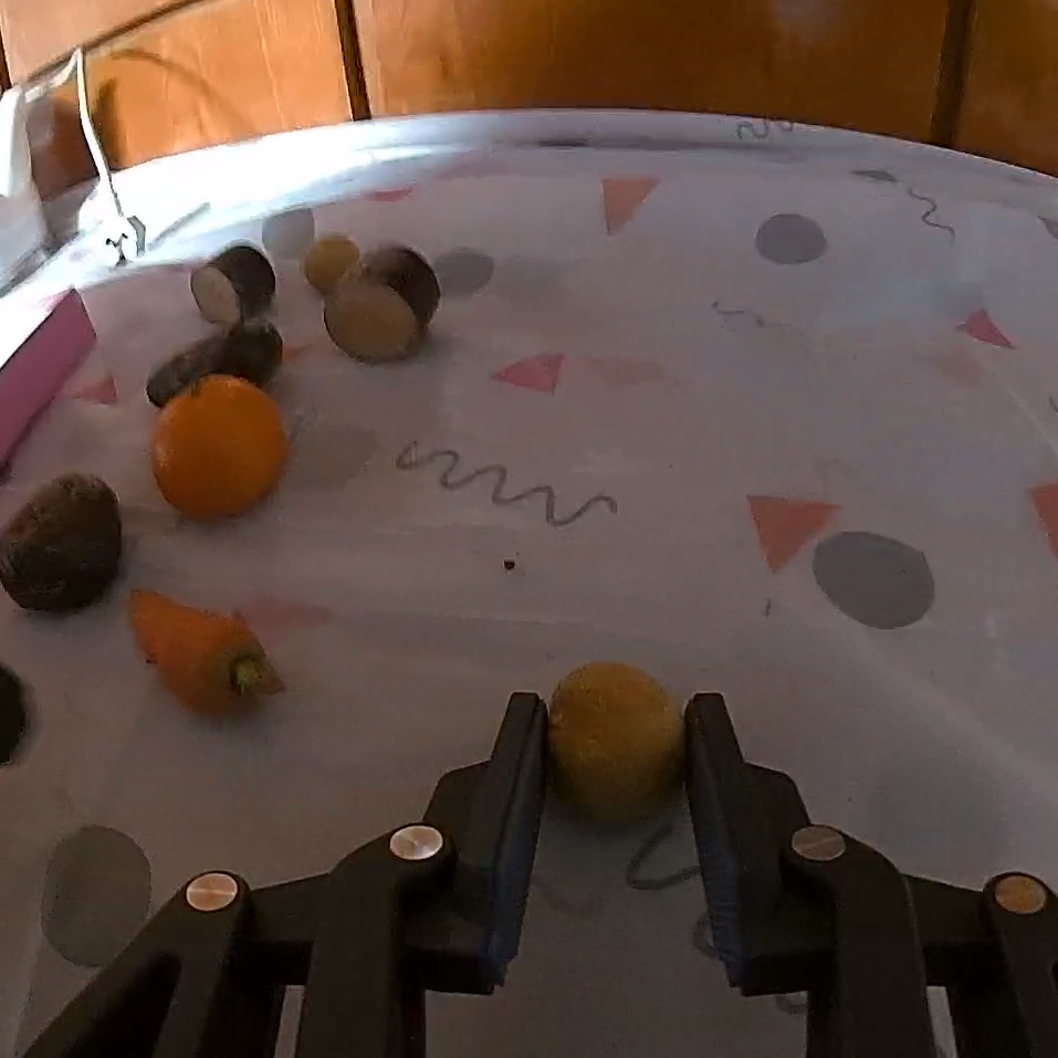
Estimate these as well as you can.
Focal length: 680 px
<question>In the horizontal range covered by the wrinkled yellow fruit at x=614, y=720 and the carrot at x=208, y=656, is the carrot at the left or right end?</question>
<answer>left</answer>
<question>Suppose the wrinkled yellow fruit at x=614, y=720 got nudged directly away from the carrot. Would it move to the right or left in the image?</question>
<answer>right</answer>
